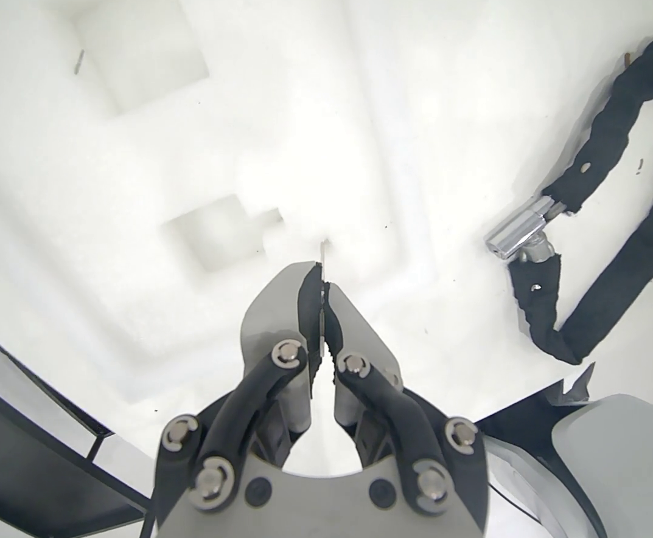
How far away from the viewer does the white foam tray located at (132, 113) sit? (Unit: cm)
12.0cm
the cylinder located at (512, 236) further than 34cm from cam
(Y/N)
N
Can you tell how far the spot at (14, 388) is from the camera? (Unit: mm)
885mm
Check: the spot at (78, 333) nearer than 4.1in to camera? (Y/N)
N
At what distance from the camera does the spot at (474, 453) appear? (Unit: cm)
6.6cm
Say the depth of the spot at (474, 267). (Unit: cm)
22.1cm
